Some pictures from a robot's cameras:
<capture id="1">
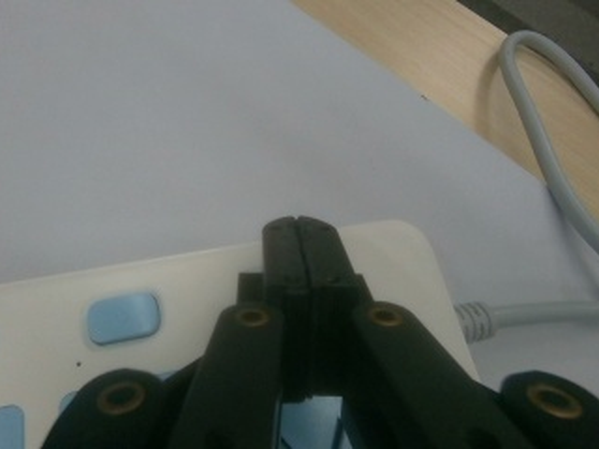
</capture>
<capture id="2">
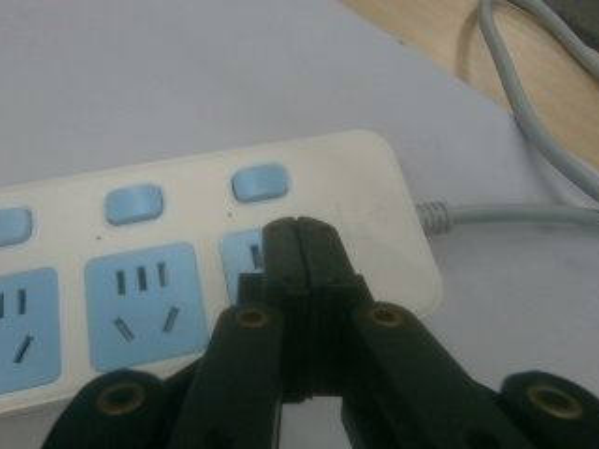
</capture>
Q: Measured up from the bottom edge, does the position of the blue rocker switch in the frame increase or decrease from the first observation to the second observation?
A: Increase.
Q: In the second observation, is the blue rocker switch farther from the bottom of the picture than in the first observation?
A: Yes.
